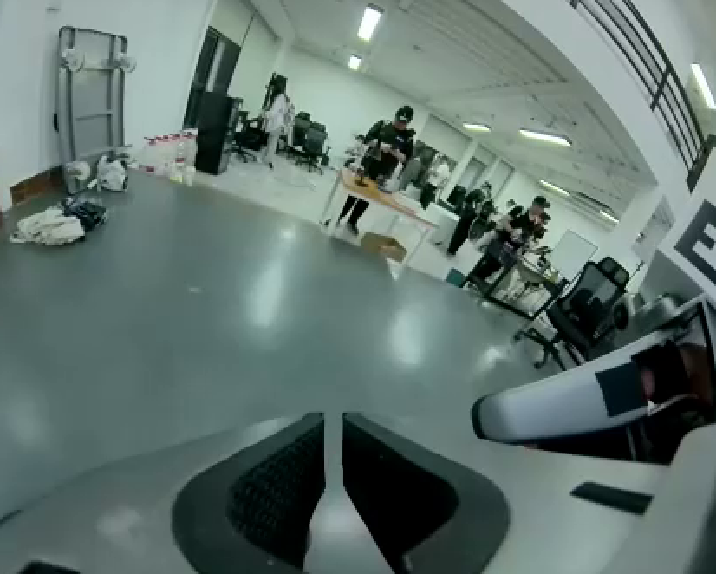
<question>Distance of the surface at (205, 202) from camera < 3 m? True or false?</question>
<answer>true</answer>
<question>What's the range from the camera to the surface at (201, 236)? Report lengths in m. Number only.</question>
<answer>1.47</answer>
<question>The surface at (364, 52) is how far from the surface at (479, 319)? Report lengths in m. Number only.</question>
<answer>5.33</answer>
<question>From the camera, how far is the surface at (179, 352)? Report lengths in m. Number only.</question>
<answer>0.82</answer>
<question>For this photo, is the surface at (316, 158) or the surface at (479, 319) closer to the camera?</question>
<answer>surface at (479, 319)</answer>
